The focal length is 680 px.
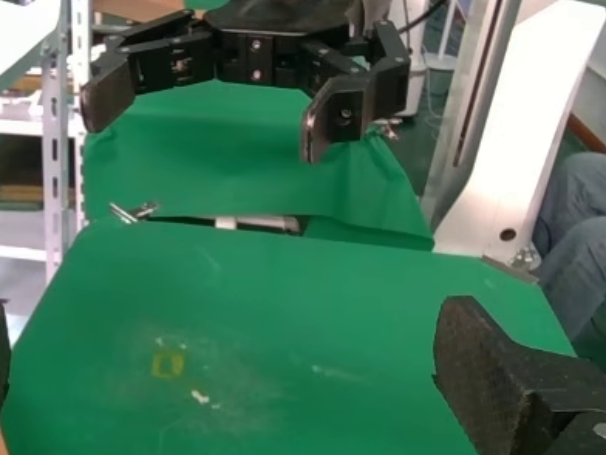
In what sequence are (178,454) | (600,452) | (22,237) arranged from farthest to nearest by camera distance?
1. (22,237)
2. (178,454)
3. (600,452)

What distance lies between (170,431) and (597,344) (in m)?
1.944

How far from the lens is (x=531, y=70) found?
71.25 inches

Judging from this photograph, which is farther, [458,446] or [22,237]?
[22,237]

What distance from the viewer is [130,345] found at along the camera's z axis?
0.669m

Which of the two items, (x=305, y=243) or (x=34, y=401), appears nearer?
(x=34, y=401)

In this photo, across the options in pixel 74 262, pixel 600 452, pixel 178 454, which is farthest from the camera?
pixel 74 262

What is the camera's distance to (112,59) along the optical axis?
0.310m

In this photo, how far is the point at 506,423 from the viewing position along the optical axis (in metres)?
0.132

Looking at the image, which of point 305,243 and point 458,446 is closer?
point 458,446

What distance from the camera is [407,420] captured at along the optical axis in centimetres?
65.1

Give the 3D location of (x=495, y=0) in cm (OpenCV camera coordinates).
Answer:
(45.9, -55.6, 181.6)

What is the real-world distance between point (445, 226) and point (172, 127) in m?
0.974

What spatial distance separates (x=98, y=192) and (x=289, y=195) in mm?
399

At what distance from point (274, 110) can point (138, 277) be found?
2.553 feet

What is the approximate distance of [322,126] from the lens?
0.278 meters

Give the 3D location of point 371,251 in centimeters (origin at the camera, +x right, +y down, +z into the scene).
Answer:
(8.5, 3.2, 91.5)

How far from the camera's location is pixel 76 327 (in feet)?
2.226

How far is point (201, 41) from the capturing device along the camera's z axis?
0.336m

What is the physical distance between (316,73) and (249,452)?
14.66 inches

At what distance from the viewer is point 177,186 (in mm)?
1398

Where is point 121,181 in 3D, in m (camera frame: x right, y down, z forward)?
(-0.378, -0.096, 1.368)

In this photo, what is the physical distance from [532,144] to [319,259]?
3.858 feet
